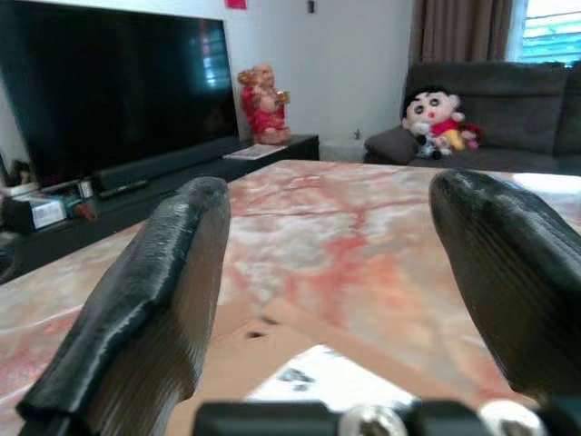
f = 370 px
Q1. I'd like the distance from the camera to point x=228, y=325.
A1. 13.7 in, roughly.

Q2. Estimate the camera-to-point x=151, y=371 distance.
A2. It's about 2.5 in away.

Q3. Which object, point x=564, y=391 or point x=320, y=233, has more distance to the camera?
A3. My answer is point x=320, y=233.

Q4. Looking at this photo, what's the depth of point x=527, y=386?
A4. Approximately 2.7 in.

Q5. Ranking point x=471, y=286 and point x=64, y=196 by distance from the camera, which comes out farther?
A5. Point x=64, y=196 is the more distant one.

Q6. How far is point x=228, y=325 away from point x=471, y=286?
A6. Straight line: 11.8 in.

